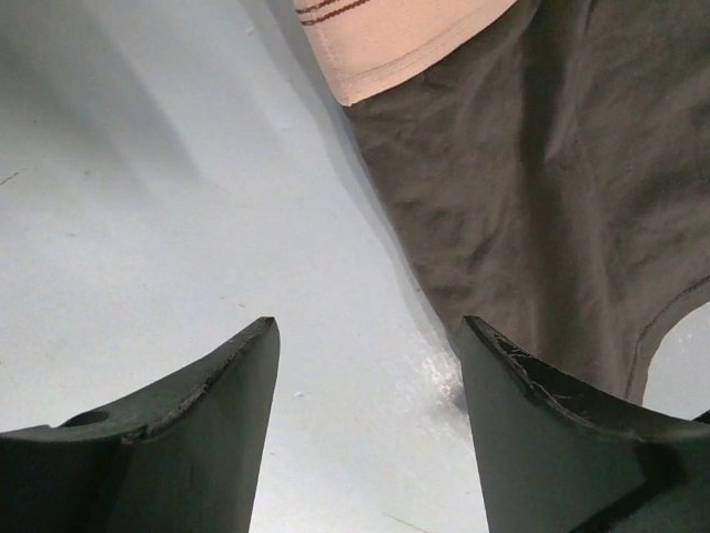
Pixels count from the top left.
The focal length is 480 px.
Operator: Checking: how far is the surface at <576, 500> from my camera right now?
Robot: 2.5 inches
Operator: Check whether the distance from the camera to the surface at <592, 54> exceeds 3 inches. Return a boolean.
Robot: true
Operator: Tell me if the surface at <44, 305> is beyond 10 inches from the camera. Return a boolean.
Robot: false
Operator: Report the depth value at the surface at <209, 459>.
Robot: 3.4 inches
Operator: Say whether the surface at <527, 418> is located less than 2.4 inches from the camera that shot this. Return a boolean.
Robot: false
